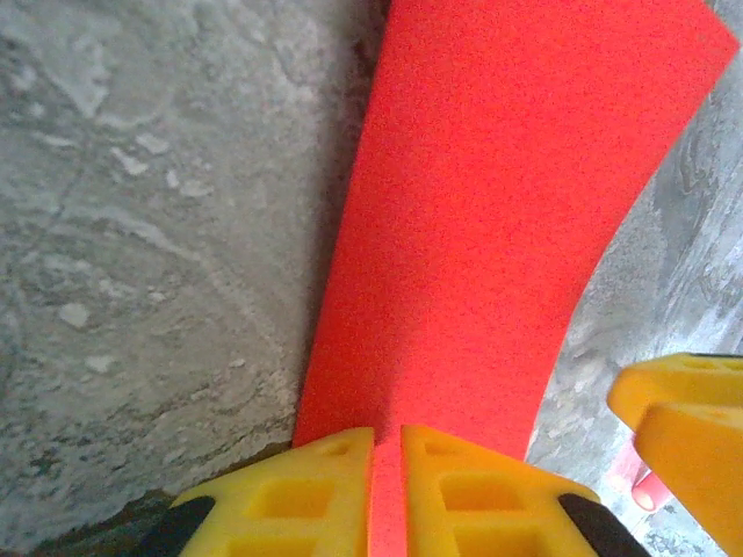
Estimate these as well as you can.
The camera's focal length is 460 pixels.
To aim the arm at the red paper at (499, 209), jog it two centimetres right and five centimetres up.
